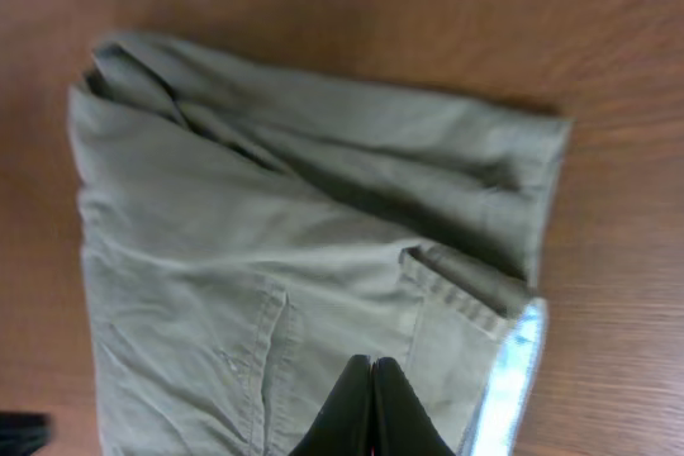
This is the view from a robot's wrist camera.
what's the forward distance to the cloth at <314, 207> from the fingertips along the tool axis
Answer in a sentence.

Measured along the approach axis, the fingertips are short of the cloth at <314, 207> by 12.7 centimetres.

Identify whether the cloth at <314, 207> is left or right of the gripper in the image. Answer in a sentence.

The lateral correction needed for the cloth at <314, 207> is to the left.

